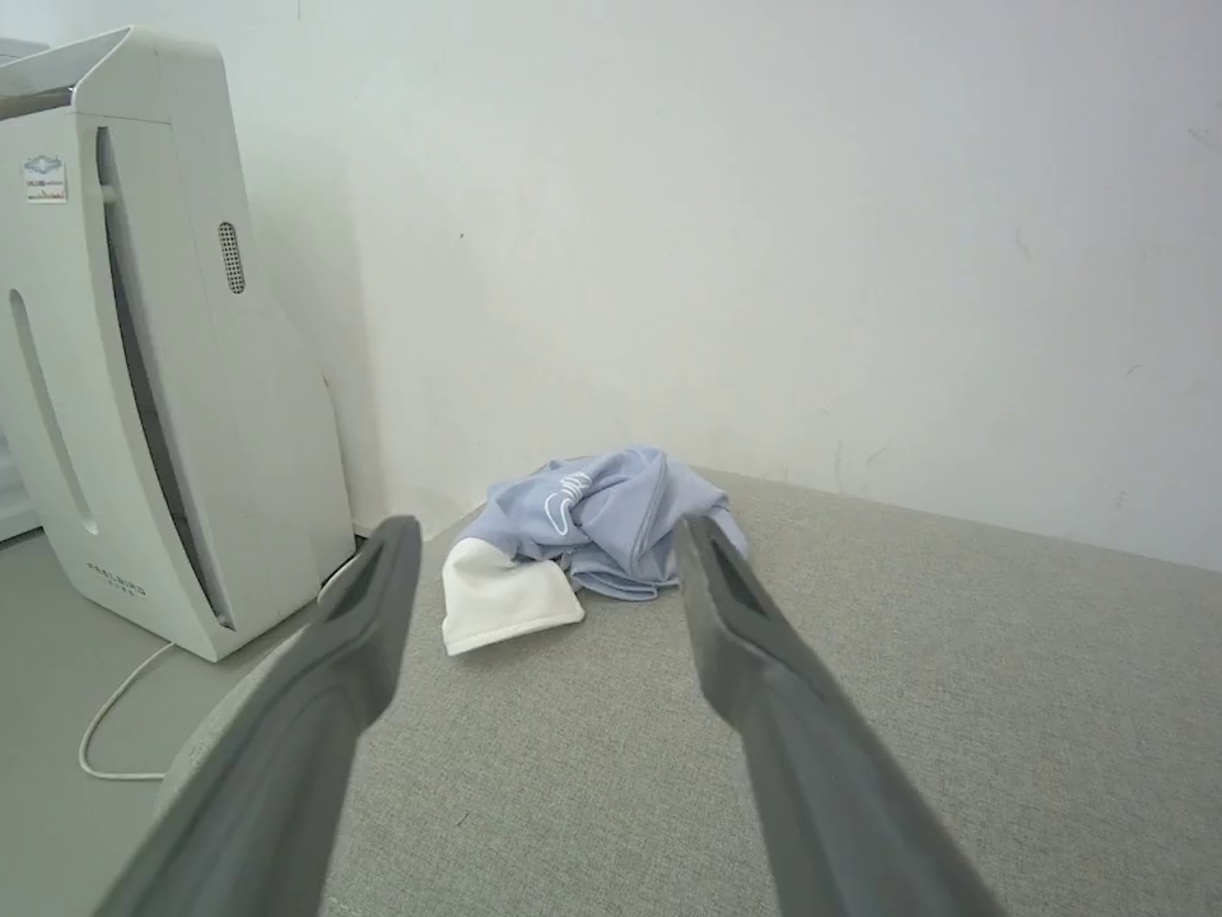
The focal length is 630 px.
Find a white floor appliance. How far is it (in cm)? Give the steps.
Position in the image: (150, 367)
Edges: (49, 51), (239, 644)
Span in the image = sqrt((239 - 49)^2 + (644 - 51)^2) = 623 px
Actual span ≈ 79.1 cm
Depth = focal length * actual span / span in the image = 630 * 79.1 / 623 = 80.0 cm
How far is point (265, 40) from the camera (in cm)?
92.1
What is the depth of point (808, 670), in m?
0.07
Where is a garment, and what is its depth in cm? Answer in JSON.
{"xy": [581, 520], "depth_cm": 39.6}
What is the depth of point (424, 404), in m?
1.02
